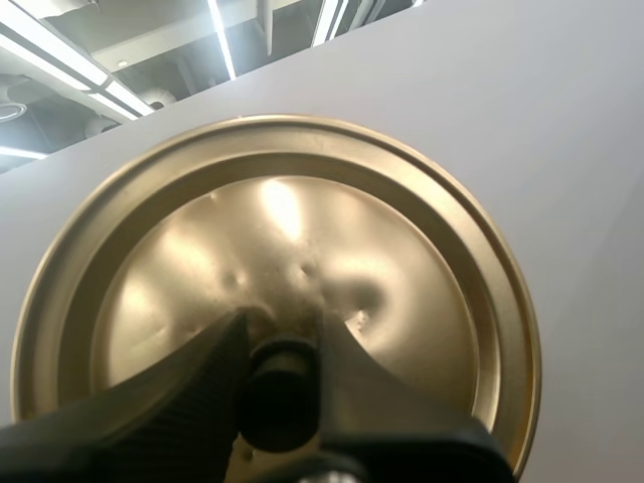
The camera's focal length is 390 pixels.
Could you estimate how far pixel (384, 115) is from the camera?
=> around 460 millimeters
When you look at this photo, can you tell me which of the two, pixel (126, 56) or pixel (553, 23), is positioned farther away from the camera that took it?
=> pixel (126, 56)
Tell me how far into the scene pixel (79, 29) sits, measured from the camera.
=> around 2486 millimeters
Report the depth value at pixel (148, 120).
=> around 424 millimeters
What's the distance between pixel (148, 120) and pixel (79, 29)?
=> around 2777 millimeters
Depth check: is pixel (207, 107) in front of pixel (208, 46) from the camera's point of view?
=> yes
